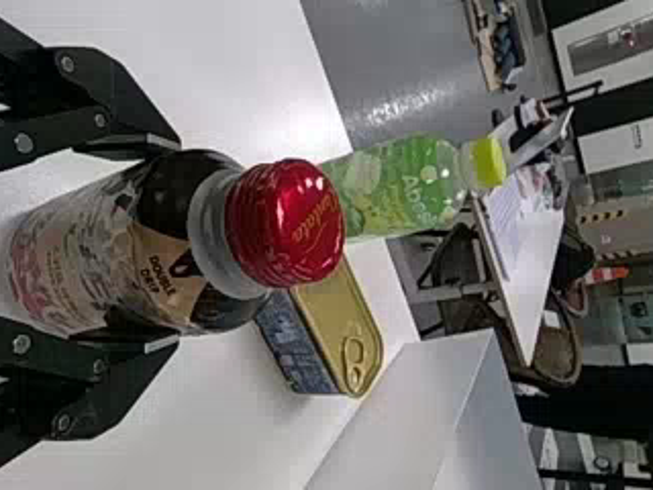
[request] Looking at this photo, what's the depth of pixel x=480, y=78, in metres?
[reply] 4.066 m
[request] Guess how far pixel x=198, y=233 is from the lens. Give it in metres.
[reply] 0.125 m
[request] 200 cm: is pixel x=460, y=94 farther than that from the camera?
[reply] yep
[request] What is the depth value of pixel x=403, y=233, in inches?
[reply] 11.3 in
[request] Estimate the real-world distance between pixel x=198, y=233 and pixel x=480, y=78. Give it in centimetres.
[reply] 450.3 cm
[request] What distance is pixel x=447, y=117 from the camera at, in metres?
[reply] 3.296 m
